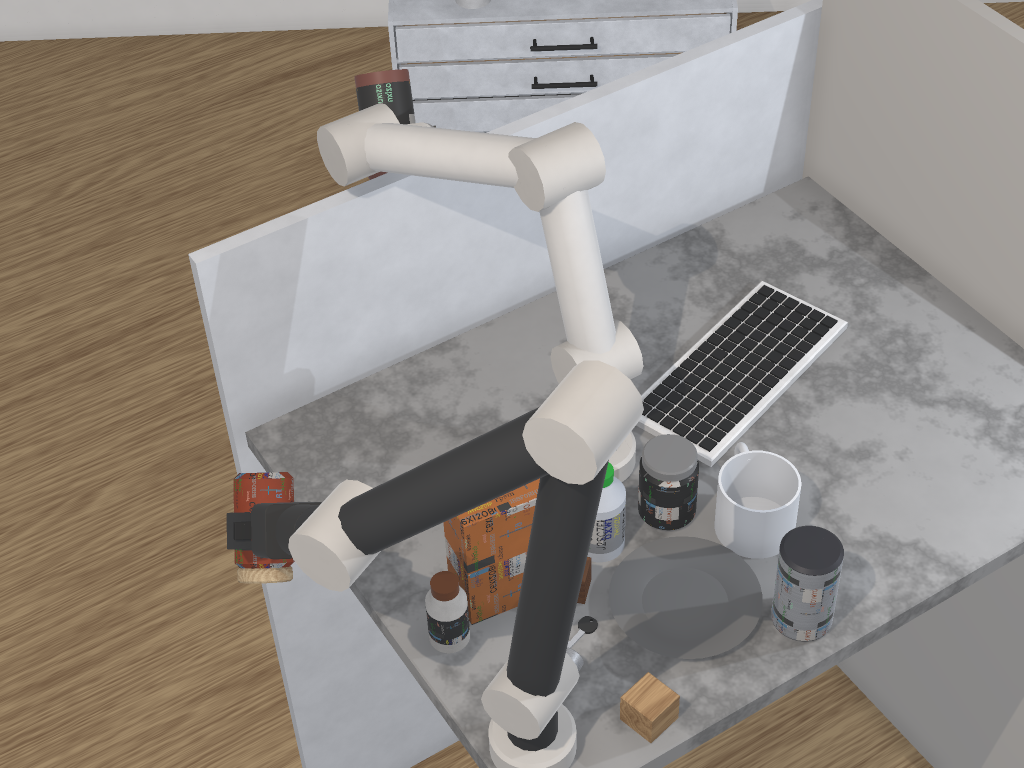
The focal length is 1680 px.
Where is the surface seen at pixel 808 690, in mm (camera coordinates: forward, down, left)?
(2860, 521, -504)

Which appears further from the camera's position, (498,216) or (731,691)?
(498,216)

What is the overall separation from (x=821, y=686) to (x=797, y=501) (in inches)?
43.38

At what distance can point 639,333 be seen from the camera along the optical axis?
215.1cm

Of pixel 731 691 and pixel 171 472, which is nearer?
pixel 731 691

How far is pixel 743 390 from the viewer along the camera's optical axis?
2050 millimetres

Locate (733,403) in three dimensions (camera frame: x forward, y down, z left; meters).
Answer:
(2.035, 0.024, -0.268)

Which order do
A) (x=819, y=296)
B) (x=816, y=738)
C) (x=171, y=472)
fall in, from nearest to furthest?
(x=819, y=296) < (x=816, y=738) < (x=171, y=472)

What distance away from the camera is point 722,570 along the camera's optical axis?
1.867m

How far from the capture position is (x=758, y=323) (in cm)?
213.3

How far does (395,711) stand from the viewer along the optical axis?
8.698 ft

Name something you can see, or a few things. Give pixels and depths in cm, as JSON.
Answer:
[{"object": "bottle", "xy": [447, 613], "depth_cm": 176.3}, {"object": "keyboard", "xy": [738, 370], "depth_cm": 207.8}]

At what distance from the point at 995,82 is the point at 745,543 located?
2.012ft

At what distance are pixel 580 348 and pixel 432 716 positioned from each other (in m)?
1.067

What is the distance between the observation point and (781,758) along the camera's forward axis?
2769mm

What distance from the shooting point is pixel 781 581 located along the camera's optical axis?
1.760 meters

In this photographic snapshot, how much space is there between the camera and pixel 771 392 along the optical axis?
2050mm

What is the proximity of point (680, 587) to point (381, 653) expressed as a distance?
796 mm
